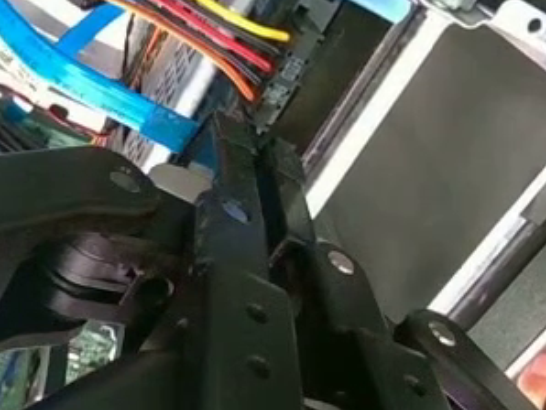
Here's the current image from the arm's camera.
The surface at (143,66) from the surface at (118,399), distance, in millimetres? No need to be exact. Number only.
180
What distance separates the surface at (519,90) from the camera, in millimetres? No need to be exact. Number only.
214
I'd like the distance from the camera to the surface at (508,59). Use millimetres. No need to be exact. Number only.
229
